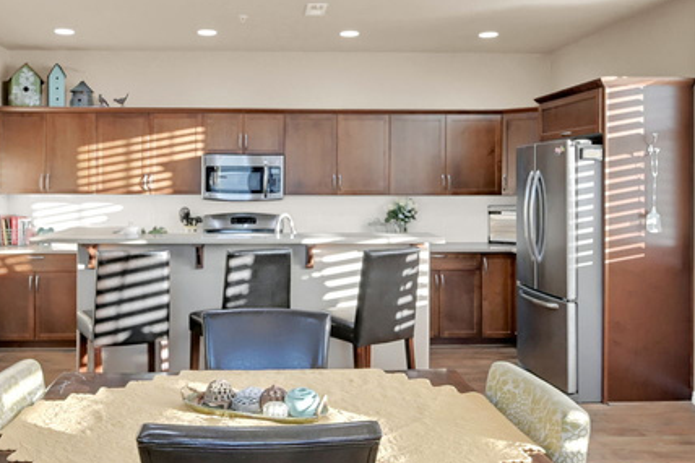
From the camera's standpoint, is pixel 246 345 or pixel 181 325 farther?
pixel 181 325

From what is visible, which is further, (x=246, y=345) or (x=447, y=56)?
(x=447, y=56)

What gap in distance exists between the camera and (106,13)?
523 cm

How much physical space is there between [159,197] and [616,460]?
173 inches

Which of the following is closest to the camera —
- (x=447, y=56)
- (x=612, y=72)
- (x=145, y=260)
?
(x=145, y=260)

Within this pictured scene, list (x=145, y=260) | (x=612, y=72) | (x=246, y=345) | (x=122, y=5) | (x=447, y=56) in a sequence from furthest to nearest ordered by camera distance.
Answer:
(x=447, y=56), (x=612, y=72), (x=122, y=5), (x=145, y=260), (x=246, y=345)

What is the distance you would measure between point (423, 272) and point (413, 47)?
2.52 metres

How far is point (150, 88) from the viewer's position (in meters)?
6.76

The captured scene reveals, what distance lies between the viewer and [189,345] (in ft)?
15.5

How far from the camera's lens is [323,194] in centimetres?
685

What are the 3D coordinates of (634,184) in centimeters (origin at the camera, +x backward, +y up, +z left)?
(-497, 31, -178)

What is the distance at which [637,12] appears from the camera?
5547 millimetres

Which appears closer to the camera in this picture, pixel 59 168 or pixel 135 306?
pixel 135 306

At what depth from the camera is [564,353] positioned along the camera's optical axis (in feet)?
16.6

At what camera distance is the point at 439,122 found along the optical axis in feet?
22.6

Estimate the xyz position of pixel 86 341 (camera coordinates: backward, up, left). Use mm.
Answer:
(-4369, -648, 1549)

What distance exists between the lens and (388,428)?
206 centimetres

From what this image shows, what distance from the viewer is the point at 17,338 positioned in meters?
6.21

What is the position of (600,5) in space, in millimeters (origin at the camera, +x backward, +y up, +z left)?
(-5300, 1544, -1693)

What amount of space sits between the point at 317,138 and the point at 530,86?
2.07 m

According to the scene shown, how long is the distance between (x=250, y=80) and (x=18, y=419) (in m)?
5.18

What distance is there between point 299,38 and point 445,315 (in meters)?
2.69

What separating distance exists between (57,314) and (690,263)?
4786 millimetres
